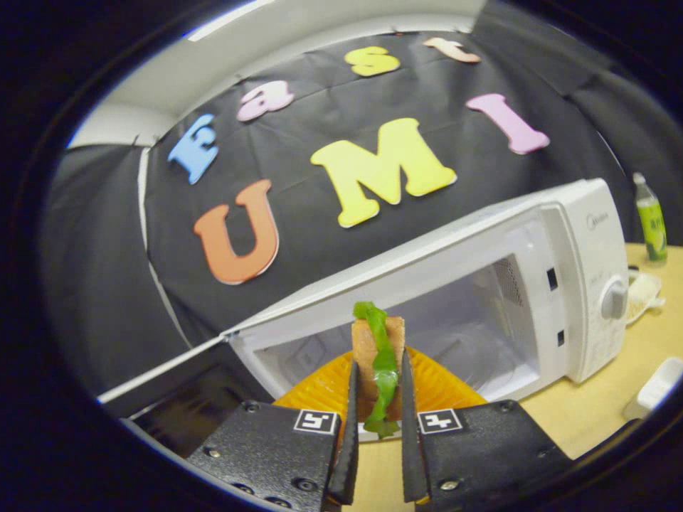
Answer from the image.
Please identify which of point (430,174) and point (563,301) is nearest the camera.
Point (563,301).
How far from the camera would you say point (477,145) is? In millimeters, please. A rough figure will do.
Roughly 474 mm.
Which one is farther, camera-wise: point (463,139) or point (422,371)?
Point (463,139).
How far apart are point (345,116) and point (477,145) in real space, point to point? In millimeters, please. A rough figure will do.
Roughly 410 mm.
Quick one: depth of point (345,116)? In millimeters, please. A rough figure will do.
Roughly 589 mm.
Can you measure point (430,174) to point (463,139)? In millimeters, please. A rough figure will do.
Roughly 173 mm.
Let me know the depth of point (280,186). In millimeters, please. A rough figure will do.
Roughly 638 mm.
